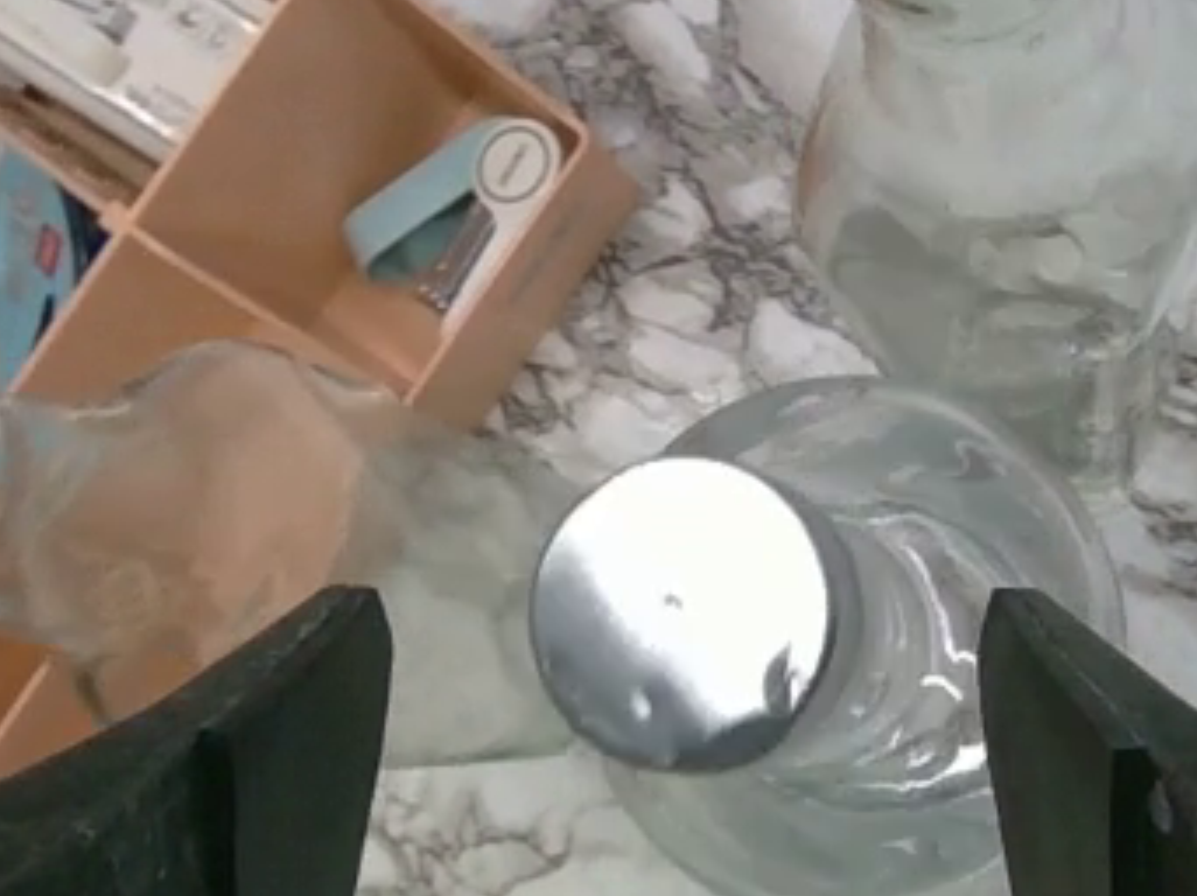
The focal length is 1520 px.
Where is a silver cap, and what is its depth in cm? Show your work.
Pixel: (687, 596)
Edges: (595, 746), (770, 484)
Apparent size = sqrt((770 - 595)^2 + (746 - 484)^2) = 315 px
Physical size ≈ 3.2 cm
Depth = focal length * physical size / apparent size = 1520 * 3.2 / 315 = 15.4 cm
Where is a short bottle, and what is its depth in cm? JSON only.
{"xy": [120, 526], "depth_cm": 18.4}
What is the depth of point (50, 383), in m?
0.358
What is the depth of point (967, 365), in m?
0.227
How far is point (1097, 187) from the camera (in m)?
0.186
